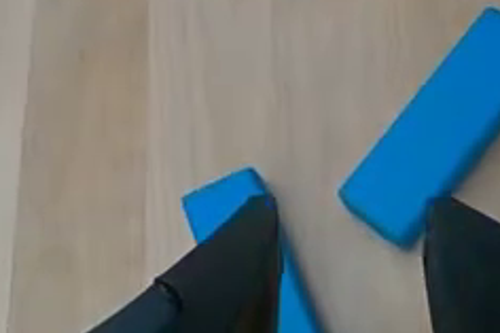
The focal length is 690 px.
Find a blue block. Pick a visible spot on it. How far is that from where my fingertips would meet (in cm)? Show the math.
Where the fingertips would meet: pixel (350, 240), depth ≈ 11.0 cm
Blue block: pixel (435, 143), depth ≈ 20.1 cm
Ahead = object depth − fingertip depth = 20.1 − 11.0 = 9.1 cm
Right of the fingertips ≈ 3.3 cm
Down from the fingertips ≈ -1.2 cm
Total distance = √(ahead² + right² + down²) = √(9.1² + 3.3² + (-1.2)²) = 9.8 cm
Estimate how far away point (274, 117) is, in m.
0.231
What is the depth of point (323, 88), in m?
0.231
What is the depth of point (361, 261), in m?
0.207
